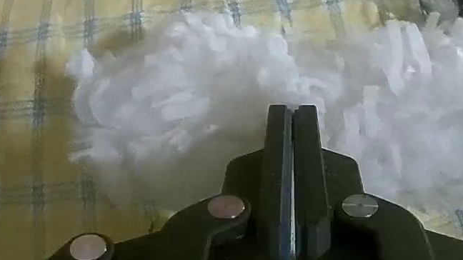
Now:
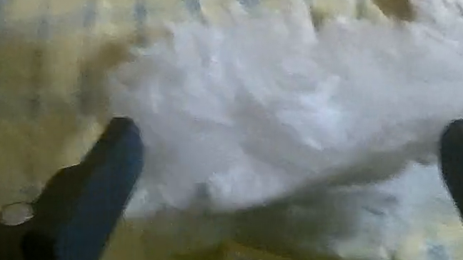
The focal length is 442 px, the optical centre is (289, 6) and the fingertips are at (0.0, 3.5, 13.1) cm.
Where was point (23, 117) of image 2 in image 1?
out of view
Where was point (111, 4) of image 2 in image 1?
[64, 21]
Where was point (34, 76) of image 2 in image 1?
out of view
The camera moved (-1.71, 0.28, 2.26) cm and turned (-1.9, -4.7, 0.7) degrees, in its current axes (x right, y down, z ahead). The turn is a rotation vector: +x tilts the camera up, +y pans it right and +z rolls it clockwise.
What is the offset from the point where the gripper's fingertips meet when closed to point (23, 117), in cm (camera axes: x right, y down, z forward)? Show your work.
Same point in image 1: out of view, so can't triangulate
Depth ≈ 18.1 cm
Right of the camera ≈ -12.9 cm
Down from the camera ≈ 5.4 cm
From the fingertips = (right, down, depth) - fingertips = (-12.9, 5.4, 18.1) - (0.0, 3.5, 13.1) = (-12.9, 1.9, 5.0) cm
Between the fingers? no
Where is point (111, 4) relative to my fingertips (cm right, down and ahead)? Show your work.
Same point in image 1: (64, 21)
Lens distortion: too large to triangulate
Depth ≈ 21.9 cm
Right of the camera ≈ -9.3 cm
Down from the camera ≈ -0.1 cm
From the fingertips = (right, down, depth) - fingertips = (-9.3, -0.1, 21.9) - (0.0, 3.5, 13.1) = (-9.3, -3.6, 8.8) cm
Between the fingers? no
